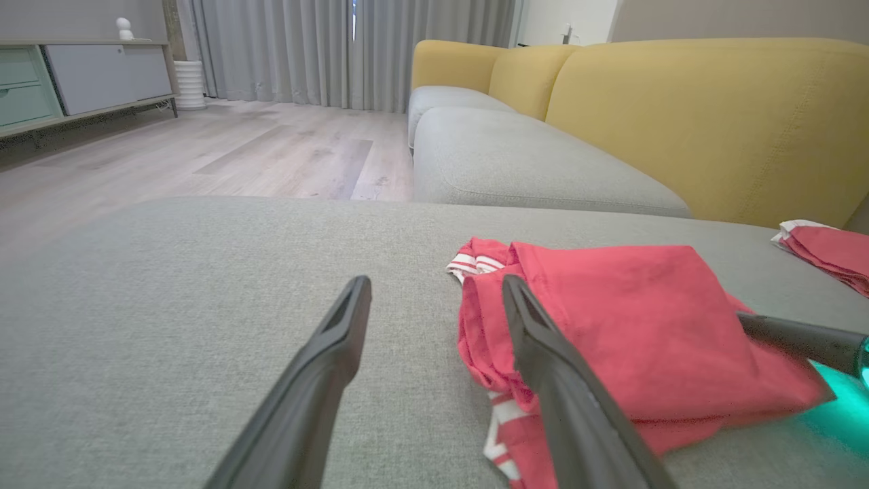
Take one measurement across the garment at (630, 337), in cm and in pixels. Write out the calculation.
True size ≈ 11.6 cm
Endpoints: (603, 247), (666, 450)
Apparent size = √((666 − 603)² + (450 − 247)²) = 213 px
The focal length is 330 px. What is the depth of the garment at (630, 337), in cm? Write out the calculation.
Depth = focal length × true size / apparent size = 330 × 11.6 / 213 = 18.0 cm
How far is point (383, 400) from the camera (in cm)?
17.7
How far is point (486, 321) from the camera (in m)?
0.169
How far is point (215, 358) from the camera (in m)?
0.188
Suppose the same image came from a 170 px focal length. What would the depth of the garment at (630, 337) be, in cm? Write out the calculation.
Depth = focal length × true size / apparent size = 170 × 11.6 / 213 = 9.3 cm
